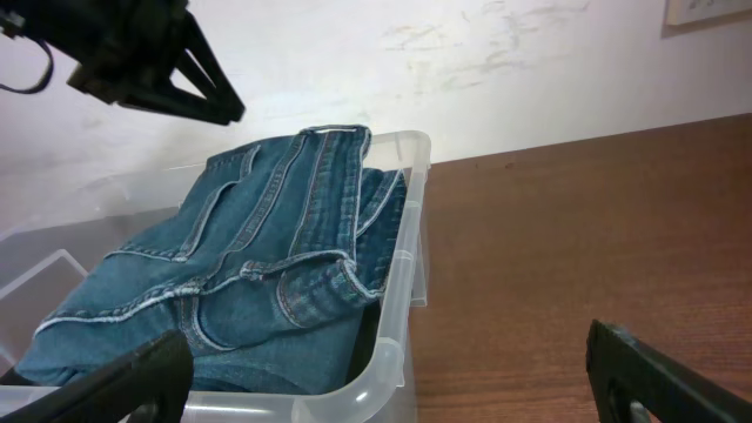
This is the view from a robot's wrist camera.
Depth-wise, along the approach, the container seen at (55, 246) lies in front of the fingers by 0.271 metres.
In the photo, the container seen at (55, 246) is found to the left of the gripper.
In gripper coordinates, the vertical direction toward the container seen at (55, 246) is down.
